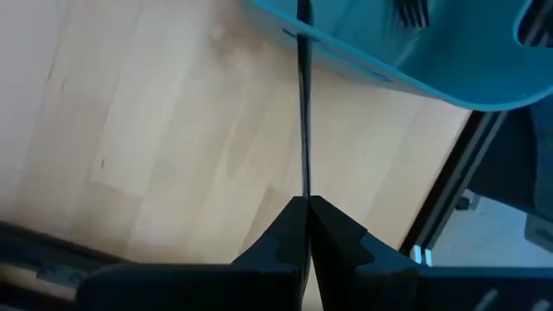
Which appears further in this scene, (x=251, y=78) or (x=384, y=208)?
(x=384, y=208)

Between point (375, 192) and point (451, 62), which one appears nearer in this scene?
point (451, 62)

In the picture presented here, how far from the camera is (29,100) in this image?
0.214m

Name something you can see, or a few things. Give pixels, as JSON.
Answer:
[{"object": "bin", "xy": [449, 69]}]

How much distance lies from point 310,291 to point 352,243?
24.5 cm

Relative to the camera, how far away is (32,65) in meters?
0.209

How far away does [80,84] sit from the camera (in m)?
0.216

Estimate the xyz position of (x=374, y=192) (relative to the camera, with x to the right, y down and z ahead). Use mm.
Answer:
(91, 32, 265)

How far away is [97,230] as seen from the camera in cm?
24.3

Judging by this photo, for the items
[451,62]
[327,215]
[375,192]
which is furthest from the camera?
[375,192]

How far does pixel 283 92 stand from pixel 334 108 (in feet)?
0.153

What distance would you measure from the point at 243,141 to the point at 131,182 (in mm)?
102

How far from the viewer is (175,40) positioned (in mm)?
217

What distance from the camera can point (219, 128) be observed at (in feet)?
0.778

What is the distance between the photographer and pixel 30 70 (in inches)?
8.27

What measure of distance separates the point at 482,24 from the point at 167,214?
282 mm

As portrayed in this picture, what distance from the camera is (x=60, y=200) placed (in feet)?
0.766

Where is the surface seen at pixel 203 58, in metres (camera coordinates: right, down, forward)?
(-0.060, -0.080, 0.223)
